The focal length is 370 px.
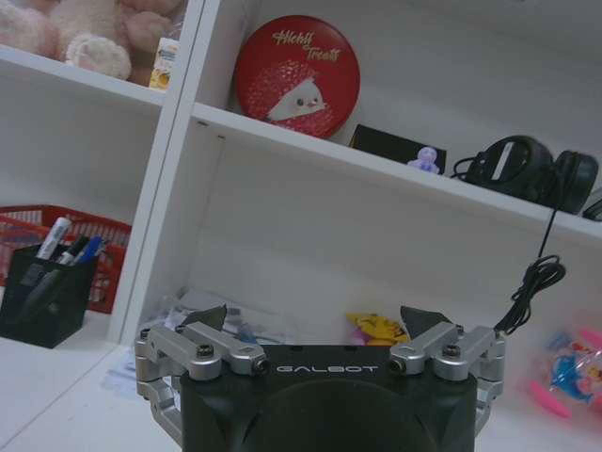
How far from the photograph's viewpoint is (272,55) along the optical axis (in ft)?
2.062

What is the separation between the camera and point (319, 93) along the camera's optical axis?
0.635 meters

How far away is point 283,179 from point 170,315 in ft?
1.102

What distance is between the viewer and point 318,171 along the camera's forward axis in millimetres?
726

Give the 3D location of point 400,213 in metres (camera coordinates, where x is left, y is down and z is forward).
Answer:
(-0.207, -0.031, 0.740)

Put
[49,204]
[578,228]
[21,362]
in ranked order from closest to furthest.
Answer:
[21,362]
[578,228]
[49,204]

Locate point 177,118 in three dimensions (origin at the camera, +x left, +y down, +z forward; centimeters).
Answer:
(15.6, -14.4, 47.9)

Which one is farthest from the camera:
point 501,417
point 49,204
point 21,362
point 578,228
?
point 49,204

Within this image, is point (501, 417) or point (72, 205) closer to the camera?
point (501, 417)

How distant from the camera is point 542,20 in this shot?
24.75 inches

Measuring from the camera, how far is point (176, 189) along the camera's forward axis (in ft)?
1.675

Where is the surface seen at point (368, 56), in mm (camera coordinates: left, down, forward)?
(-136, -329, 700)

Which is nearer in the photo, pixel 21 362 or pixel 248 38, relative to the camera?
pixel 21 362

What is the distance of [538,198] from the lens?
512mm

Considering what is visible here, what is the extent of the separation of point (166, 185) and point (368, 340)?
0.439 metres

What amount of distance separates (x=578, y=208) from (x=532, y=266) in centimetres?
14.6

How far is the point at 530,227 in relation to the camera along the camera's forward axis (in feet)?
2.198

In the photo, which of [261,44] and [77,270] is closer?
[77,270]

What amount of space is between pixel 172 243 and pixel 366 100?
1.467ft

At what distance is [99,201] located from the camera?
72.6cm

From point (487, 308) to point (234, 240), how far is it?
54.4cm

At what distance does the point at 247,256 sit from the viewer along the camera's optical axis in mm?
744

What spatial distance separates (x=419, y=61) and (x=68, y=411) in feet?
2.502
